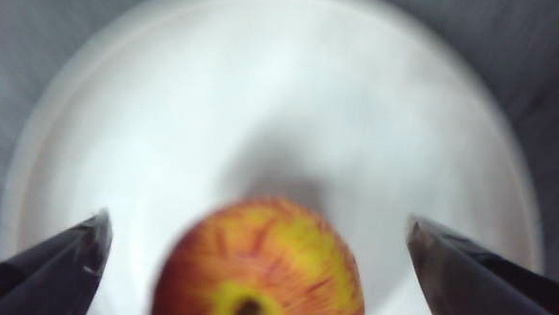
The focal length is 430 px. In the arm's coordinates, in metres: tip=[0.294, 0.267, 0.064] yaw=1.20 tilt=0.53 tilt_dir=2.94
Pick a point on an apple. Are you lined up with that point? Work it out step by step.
Apple: at (259, 291)
Where the gripper would land: (261, 224)
Gap right in the image ≈ 0.001 m
Gap up in the image ≈ -0.017 m
Image right, in the arm's axes = (cos(yaw), sin(yaw)) = (cos(1.20), sin(1.20)) = (0.362, 0.932)
Image up, in the arm's axes = (-sin(yaw), cos(yaw)) = (-0.932, 0.362)
Move = gap right * image right + gap up * image up = 0.001 * (0.362, 0.932) + (-0.017) * (-0.932, 0.362) = (0.016, -0.005) m
Target = tip + move = (0.294, 0.267) + (0.016, -0.005) = (0.310, 0.262) m
Length of the move = sqrt(0.016^2 + (-0.005)^2) = 0.017 m
Lined up (within 0.02 m)? 0.017 < 0.02, so yes
